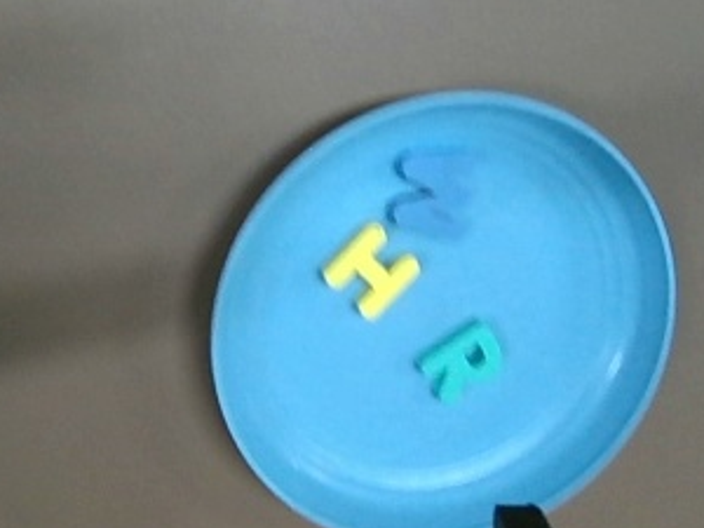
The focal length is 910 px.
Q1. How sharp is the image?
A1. The image is somewhat blurry and soft, with low detail.

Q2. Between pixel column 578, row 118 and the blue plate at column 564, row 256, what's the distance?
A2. Straight-line distance, pixel column 578, row 118 to the blue plate at column 564, row 256: 60 mm.

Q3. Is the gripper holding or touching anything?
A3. No, the gripper does not appear to be holding anything.

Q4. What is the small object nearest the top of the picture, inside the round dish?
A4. A blue letter W

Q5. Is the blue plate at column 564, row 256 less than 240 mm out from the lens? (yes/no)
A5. no

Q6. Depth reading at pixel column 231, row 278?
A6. Seen from the camera, pixel column 231, row 278 lies at a depth of 349 mm.

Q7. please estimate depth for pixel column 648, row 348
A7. From the lens, pixel column 648, row 348 is about 406 mm away.

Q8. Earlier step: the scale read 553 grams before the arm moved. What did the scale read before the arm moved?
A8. 553 grams

